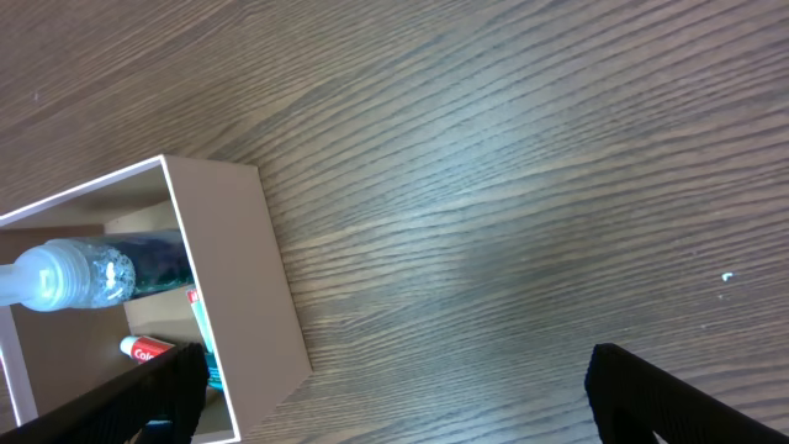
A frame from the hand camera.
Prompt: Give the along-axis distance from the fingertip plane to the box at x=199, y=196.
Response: about 179 mm

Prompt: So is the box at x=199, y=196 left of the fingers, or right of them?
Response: left

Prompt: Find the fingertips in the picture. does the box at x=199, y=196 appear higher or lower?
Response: higher

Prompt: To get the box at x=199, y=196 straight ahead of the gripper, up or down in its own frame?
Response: down

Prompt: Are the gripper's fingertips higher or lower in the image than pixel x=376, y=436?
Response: higher

